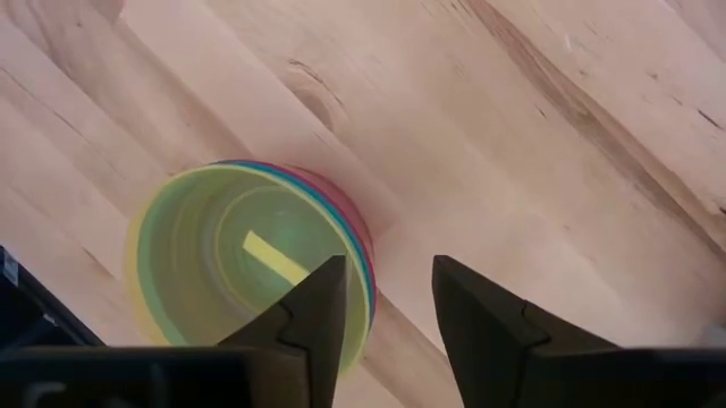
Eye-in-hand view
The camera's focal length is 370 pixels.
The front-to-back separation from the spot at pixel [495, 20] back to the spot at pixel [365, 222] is 37 mm.
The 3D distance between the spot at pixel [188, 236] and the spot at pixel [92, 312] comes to 139 mm.
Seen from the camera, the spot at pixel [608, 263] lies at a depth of 179 mm.
